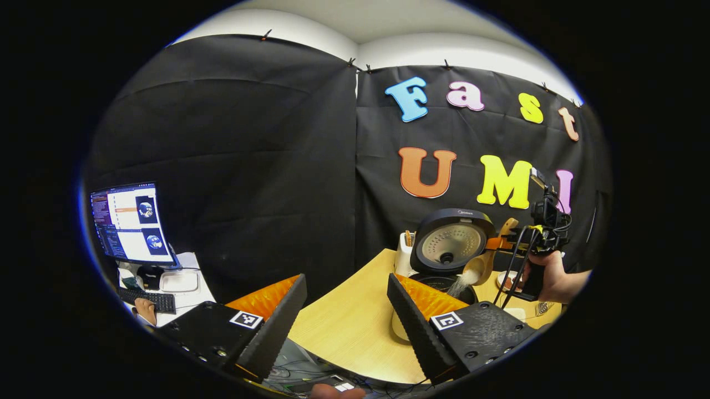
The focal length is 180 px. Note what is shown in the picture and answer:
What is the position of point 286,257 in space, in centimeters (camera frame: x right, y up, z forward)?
(-33.4, -31.8, 78.4)

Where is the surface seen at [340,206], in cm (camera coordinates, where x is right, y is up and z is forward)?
(-8.1, -3.8, 100.5)

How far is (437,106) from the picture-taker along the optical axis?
78.4 cm

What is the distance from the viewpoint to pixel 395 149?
0.959 metres

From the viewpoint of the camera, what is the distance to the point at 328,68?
0.747 m

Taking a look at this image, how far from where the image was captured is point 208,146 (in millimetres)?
447

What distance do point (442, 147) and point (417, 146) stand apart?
0.142 meters

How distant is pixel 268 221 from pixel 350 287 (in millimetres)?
459

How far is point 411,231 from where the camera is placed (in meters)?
0.957

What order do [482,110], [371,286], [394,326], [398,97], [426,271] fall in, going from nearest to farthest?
[394,326] < [426,271] < [371,286] < [482,110] < [398,97]

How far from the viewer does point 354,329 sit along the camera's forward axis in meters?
0.362

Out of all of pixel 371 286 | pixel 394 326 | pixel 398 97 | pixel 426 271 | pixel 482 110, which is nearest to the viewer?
pixel 394 326

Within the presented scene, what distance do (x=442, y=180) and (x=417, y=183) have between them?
0.141 meters

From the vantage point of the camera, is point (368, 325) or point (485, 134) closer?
point (368, 325)

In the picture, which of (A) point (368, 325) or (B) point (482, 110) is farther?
(B) point (482, 110)

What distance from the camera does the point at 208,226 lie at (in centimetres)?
49.9

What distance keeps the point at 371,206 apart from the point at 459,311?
3.317 ft

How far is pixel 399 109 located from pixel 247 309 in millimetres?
1136

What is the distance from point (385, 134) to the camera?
0.969m

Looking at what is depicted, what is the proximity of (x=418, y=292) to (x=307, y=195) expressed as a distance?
78.5 centimetres

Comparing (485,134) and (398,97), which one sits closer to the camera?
(485,134)

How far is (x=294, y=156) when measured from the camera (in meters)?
0.747

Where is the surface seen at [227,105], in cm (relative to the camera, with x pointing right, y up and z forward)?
(-48.6, 41.8, 44.4)
